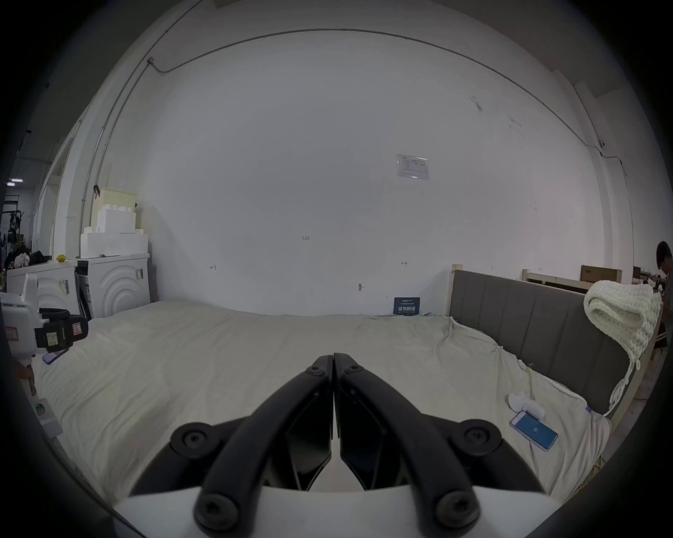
[request] What's the z-distance of the surface at 401,343 from the camera (inches)?
[reply] about 30.9 in
[request] How far is it from the surface at 187,199 over to the surface at 172,296 (inches)?
[reply] about 29.8 in
[request] What's the distance to the surface at 291,147 from the camera position (inches)?
[reply] about 44.3 in
[request] Say the depth of the surface at 225,395. Measure in inches.
[reply] about 16.1 in
[request] Tell me the distance between the camera and the surface at 335,102. Measure in inches.
[reply] about 43.0 in
